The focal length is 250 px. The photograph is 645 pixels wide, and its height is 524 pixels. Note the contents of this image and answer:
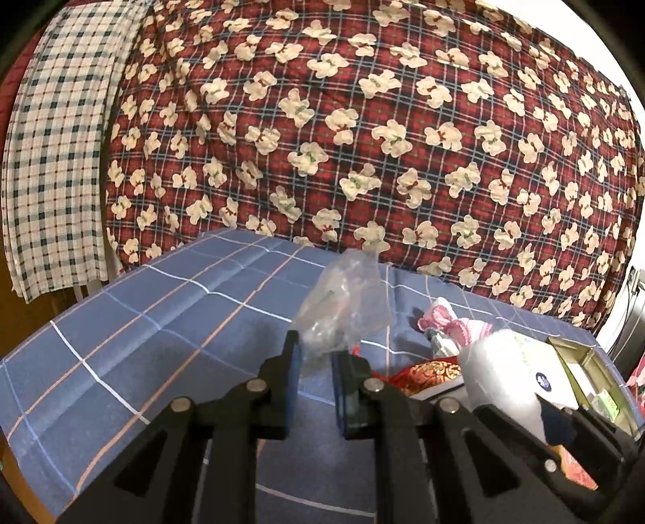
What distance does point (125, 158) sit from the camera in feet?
1.634

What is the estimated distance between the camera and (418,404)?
2.71 inches

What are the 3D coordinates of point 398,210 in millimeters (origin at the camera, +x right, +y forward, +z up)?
(158, 440, 125)

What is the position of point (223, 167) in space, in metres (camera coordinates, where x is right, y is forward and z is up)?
(-0.212, 0.502, 0.249)

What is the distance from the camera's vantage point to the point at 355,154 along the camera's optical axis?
0.409m

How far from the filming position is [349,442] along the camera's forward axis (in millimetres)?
153

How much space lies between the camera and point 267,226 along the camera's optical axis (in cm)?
54.1

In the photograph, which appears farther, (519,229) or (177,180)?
(177,180)

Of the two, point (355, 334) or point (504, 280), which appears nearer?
point (355, 334)

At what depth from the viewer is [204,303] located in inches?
10.70

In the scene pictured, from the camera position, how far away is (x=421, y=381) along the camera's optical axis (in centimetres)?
16.7

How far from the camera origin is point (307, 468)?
5.09 inches

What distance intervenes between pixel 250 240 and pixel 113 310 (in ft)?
1.037

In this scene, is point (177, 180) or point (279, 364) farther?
point (177, 180)

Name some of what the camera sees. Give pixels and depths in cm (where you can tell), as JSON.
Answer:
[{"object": "desk", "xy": [141, 343], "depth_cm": 18.7}, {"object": "crinkly clear plastic bag", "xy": [343, 298]}]

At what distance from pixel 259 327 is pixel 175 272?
165mm

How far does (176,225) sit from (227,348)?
0.499m

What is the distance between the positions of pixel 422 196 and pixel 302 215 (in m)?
0.243
